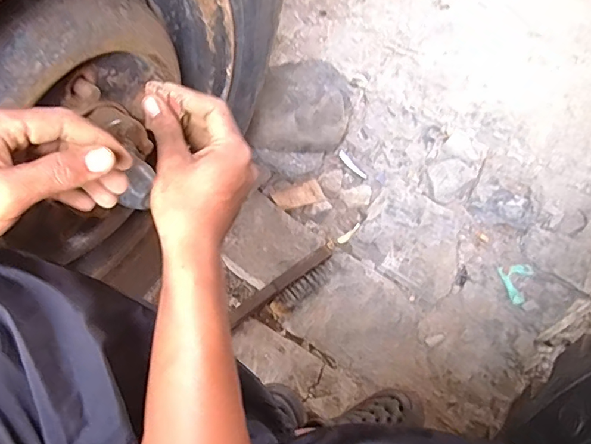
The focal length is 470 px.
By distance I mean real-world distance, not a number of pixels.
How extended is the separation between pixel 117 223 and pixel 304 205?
0.401 m

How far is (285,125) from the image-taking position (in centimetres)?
86.6

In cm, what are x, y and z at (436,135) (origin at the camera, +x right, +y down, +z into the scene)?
(29.8, -18.4, 101.6)

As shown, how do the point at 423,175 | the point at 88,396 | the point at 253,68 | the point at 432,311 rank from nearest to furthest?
the point at 88,396, the point at 253,68, the point at 432,311, the point at 423,175

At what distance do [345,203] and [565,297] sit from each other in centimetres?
41.3

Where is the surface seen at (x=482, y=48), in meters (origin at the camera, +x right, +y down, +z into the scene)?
(0.448, -0.417, 1.163)

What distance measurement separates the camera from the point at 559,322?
2.675 ft

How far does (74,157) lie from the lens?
269 mm

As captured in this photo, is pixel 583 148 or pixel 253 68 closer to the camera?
pixel 253 68

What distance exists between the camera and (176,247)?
0.341m

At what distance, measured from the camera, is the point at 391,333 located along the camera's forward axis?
794mm

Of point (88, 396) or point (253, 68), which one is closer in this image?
point (88, 396)

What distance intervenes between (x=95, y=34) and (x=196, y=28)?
0.183 m

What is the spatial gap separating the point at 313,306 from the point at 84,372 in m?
0.506

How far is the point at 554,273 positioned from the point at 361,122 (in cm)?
46.0

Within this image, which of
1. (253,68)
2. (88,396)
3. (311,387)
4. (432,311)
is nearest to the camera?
(88,396)

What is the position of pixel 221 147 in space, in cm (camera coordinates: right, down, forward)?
(-5.7, -5.8, 36.3)

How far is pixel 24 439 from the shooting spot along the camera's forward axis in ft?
0.960

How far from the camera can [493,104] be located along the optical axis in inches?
41.85

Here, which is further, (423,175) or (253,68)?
(423,175)

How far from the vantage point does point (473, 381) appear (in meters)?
0.758

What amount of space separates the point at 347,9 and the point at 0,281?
3.664 ft

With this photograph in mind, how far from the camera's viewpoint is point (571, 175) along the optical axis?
98.6cm
